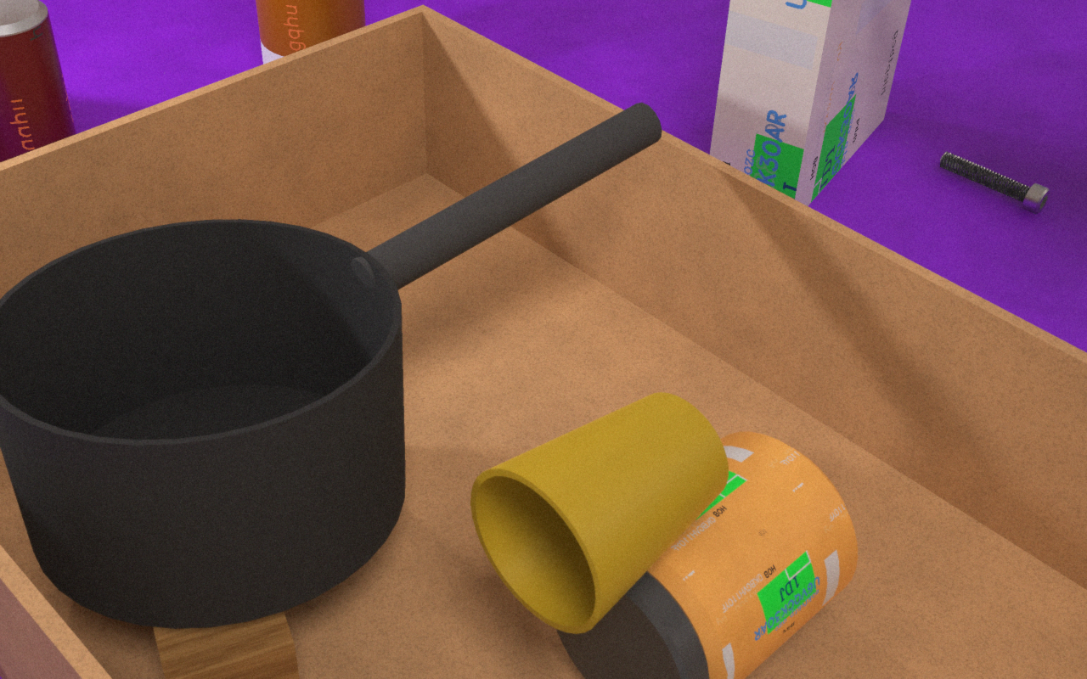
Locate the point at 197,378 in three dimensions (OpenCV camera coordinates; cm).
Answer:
(-17.2, 2.0, 64.0)

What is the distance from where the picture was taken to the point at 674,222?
0.708 m

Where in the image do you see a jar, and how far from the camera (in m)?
[730, 575], 0.509 m

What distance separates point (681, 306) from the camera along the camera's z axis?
73.5 cm

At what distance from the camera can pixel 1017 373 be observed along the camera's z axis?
0.584 meters

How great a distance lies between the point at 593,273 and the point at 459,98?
139 mm

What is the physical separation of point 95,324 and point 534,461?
0.246 metres

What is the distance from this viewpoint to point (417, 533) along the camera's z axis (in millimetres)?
623

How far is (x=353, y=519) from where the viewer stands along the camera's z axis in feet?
1.729

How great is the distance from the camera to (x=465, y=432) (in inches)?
26.69

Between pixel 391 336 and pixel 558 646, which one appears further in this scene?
pixel 558 646

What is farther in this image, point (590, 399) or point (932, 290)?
point (590, 399)

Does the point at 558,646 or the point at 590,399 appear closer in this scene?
the point at 558,646

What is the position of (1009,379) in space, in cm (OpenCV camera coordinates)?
(21.3, 1.8, 58.9)

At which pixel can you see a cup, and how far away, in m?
(605, 502), 0.455 m

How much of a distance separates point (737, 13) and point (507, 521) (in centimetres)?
40.2

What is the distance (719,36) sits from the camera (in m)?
1.042

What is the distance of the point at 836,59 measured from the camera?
2.583 feet

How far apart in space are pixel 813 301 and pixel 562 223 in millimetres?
185
